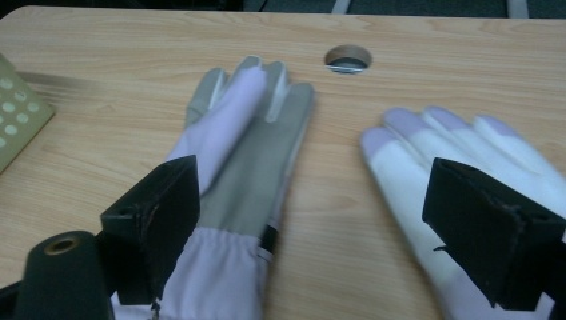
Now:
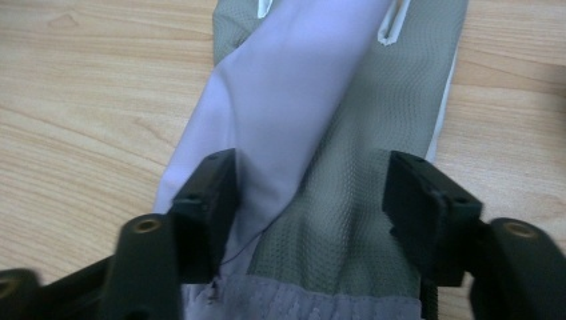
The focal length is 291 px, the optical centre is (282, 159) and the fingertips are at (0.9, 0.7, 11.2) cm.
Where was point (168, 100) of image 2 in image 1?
[160, 152]
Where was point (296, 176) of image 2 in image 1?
[209, 177]
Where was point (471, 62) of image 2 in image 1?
[322, 130]
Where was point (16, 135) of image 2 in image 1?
[74, 171]
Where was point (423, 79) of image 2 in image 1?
[285, 137]
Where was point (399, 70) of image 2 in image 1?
[273, 133]
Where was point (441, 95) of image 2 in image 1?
[293, 145]
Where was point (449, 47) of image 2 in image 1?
[299, 122]
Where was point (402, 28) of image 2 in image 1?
[278, 114]
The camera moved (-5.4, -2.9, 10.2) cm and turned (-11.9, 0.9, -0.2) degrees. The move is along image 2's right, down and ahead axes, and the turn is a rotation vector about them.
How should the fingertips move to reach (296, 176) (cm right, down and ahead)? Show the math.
Match in image 1: (209, 177)
Lens distortion: small
Corrected for the turn = (209, 177) rotated by (11.9, -0.9, 0.2) degrees = (203, 116)
Shift in x = 203 - 296 = -93 px
Pixels from centre = 203 - 282 = -79 px
Depth = (focal length × move right - pixels from centre × move ahead) / shift = (291 × (-5.4) - (-79) × 10.2) / (-93) = (-1571.4 - (-805.8)) / (-93) = -765.6 / (-93) = 8.2 cm
Right of the camera = (x - centre x) × depth / focal length = (296 - 282) × 8.2 / 291 = 0.4 cm
Down from the camera = (y - centre y) × depth / focal length = (176 - 159) × 8.2 / 291 = 0.5 cm
From the fingertips = (right, down, depth) - fingertips = (0.4, 0.5, 8.2) - (0.9, 0.7, 11.2) = (-0.5, -0.2, -3.0) cm
Between the fingers? maybe
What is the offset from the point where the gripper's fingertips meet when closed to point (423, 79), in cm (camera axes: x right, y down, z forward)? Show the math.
Match in image 1: (285, 137)
Lens distortion: small
Corrected for the turn = (285, 137) rotated by (11.9, -0.9, 0.2) degrees = (281, 74)
Shift in x = 281 - 423 = -142 px
Pixels from centre = 281 - 282 = -1 px
Depth = (focal length × move right - pixels from centre × move ahead) / shift = (291 × (-5.4) - (-1) × 10.2) / (-142) = (-1571.4 - (-10.2)) / (-142) = -1561.2 / (-142) = 11.0 cm
Right of the camera = (x - centre x) × depth / focal length = (423 - 282) × 11.0 / 291 = 5.3 cm
Down from the camera = (y - centre y) × depth / focal length = (79 - 159) × 11.0 / 291 = -3.0 cm
From the fingertips = (right, down, depth) - fingertips = (5.3, -3.0, 11.0) - (0.9, 0.7, 11.2) = (4.4, -3.7, -0.2) cm
Between the fingers? no
